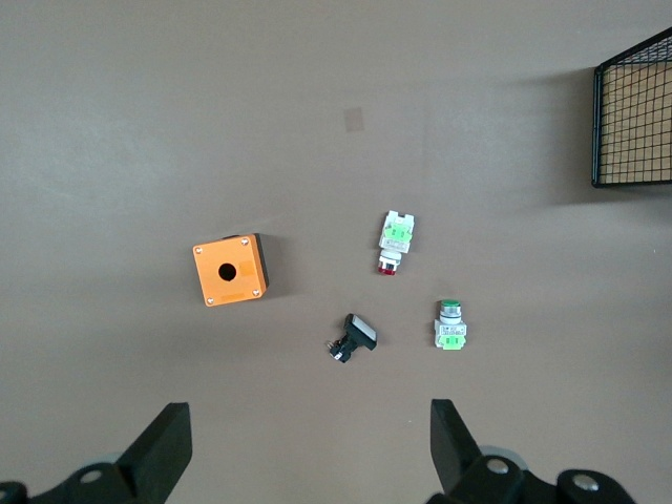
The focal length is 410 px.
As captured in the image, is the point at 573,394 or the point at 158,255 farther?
the point at 573,394

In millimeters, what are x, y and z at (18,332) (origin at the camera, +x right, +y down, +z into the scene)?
(-452, 107, 568)

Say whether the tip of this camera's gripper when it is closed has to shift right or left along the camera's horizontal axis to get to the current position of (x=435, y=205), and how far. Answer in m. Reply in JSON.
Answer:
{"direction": "right", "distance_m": 0.140}

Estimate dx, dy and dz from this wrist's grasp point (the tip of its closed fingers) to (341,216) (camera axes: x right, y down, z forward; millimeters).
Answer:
(14, -116, 387)

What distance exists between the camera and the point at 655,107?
484mm

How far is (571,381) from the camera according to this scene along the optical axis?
0.589 meters

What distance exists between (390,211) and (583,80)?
30.6 centimetres

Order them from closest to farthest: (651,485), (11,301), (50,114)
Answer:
(50,114) → (11,301) → (651,485)

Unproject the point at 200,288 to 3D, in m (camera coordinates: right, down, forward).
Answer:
(-0.193, 0.044, 0.562)

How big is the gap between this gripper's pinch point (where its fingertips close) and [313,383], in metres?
0.439

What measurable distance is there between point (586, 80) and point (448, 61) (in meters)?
0.184

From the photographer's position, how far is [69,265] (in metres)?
0.555

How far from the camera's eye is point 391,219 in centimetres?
53.4

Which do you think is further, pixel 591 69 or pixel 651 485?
pixel 651 485

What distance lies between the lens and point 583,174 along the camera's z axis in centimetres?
54.7

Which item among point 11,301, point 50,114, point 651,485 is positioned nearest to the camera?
point 50,114

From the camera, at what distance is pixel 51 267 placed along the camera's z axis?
555 mm

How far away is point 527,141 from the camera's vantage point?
53.9 centimetres

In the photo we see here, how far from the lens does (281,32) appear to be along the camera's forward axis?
1.692 feet

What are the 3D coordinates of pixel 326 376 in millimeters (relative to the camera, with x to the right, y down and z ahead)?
(-19, 172, 584)

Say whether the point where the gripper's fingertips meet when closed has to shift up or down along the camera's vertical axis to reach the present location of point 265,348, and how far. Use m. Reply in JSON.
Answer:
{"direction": "down", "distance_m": 0.067}

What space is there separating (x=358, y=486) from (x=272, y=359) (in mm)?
238

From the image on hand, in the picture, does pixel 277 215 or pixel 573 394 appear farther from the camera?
pixel 573 394

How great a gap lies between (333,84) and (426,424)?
0.495m

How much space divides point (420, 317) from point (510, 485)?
1.582ft

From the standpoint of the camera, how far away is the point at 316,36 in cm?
51.7

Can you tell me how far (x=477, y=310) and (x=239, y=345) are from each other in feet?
1.111
